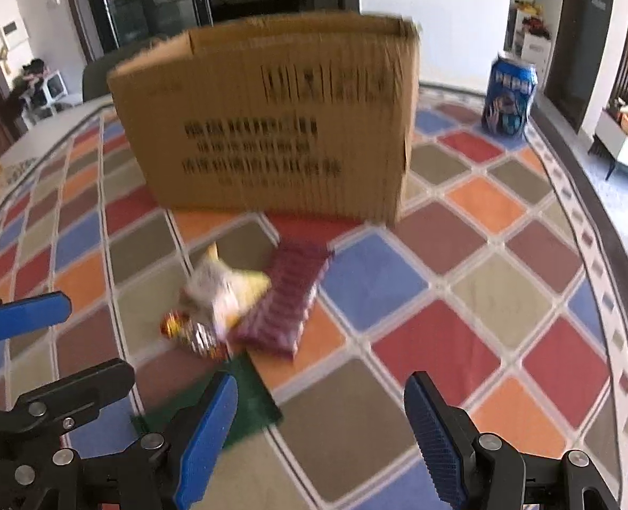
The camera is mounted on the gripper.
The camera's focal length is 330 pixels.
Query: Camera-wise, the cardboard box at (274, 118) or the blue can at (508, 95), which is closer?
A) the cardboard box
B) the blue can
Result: A)
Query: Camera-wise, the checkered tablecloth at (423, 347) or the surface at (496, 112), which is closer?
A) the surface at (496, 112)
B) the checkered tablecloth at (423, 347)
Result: B)
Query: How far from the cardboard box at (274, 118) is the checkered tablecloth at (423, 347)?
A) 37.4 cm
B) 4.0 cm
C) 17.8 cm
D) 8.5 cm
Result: C)
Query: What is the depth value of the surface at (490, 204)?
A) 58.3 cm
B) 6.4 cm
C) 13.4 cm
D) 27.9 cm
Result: D)
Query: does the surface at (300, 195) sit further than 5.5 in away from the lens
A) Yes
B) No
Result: A)
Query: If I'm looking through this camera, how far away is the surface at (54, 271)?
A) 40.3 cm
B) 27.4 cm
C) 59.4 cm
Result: B)
